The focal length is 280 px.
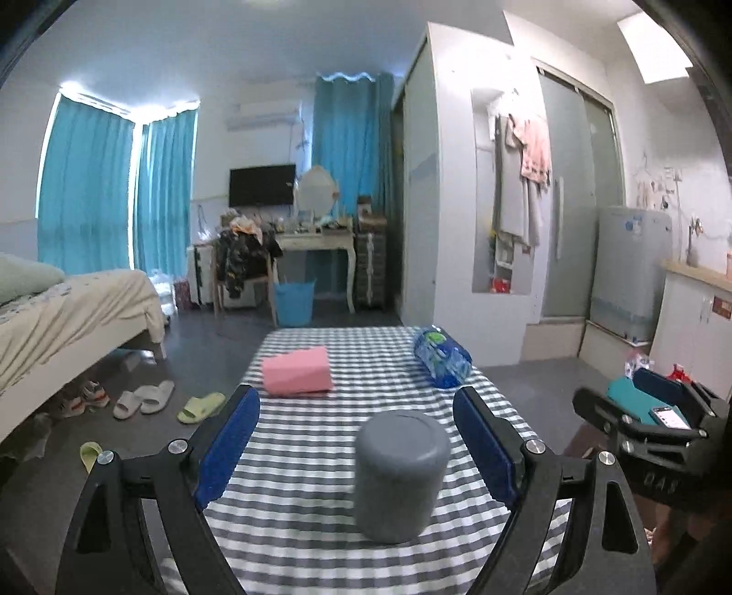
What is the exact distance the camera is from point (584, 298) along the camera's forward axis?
142.8cm

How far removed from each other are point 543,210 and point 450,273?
0.704m

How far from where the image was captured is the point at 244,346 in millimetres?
1739

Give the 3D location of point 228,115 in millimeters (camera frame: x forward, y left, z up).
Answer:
(2311, 1411, 2193)

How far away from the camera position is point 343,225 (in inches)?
96.14

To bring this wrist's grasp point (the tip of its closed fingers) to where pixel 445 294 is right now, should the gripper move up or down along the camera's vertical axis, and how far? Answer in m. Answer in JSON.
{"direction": "up", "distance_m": 0.128}

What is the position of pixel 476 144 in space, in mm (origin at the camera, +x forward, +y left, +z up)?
(1138, -603, 848)

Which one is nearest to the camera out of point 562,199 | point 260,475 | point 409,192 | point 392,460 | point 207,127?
point 392,460

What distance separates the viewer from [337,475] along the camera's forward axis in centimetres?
24.6

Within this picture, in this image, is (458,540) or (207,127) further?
(207,127)

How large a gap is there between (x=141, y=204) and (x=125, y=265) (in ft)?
2.604

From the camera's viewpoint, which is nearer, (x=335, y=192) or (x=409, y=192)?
(x=409, y=192)

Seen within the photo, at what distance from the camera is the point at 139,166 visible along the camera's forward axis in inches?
96.30

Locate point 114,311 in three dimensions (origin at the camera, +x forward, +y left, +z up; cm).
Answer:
(102.3, 121.0, 1.1)

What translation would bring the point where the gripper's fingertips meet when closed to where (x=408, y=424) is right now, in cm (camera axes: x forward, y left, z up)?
(5.2, -3.6, -4.2)

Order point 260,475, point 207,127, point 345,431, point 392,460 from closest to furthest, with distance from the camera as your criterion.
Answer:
point 392,460
point 260,475
point 345,431
point 207,127

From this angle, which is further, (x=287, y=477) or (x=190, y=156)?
(x=190, y=156)

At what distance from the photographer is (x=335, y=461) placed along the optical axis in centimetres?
26.6

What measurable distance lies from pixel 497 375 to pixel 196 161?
136.89 inches

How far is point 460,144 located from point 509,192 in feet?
1.118

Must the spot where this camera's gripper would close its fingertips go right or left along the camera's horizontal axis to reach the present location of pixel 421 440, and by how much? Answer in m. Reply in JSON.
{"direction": "right", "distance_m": 0.043}

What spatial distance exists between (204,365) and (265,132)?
2.389 meters

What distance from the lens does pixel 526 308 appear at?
1.395 m

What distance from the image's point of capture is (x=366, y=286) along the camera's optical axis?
248.2cm

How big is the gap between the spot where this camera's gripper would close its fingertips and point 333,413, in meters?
0.237

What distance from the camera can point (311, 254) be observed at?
270.0 centimetres

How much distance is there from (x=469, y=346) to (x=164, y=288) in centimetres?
269.4
